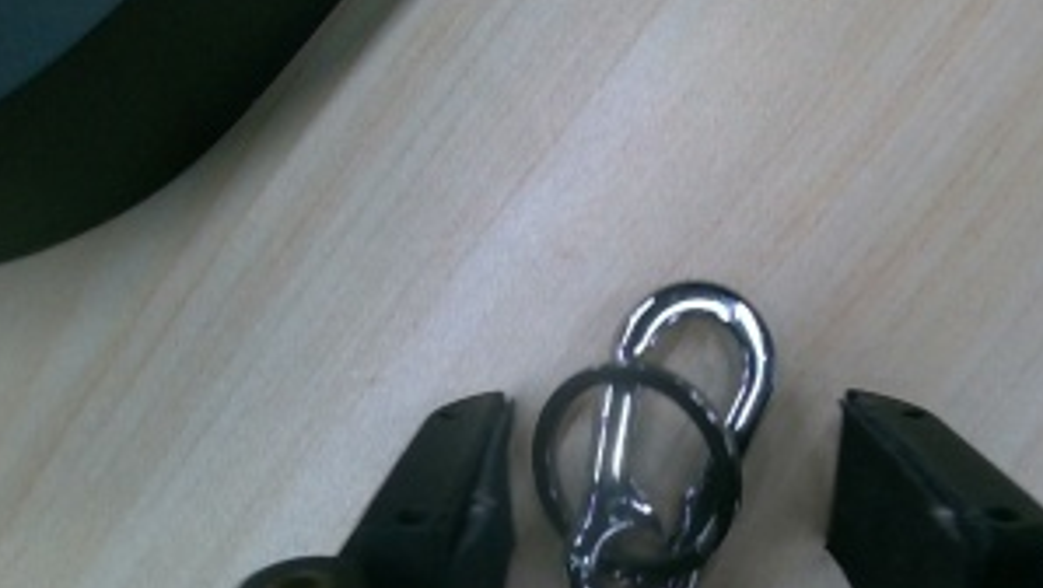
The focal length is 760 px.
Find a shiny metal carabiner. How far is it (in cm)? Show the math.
Pixel: (635, 565)
Edge pixels: (550, 399), (741, 494)
Size in the image = √((741 - 550)² + (494 - 399)²) = 213 px
Physical size ≈ 3.0 cm
Distance from the camera = focal length × physical size / size in the image = 760 × 3.0 / 213 = 10.7 cm
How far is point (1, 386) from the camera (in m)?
0.110
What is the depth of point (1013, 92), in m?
0.115
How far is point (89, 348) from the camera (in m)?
0.110
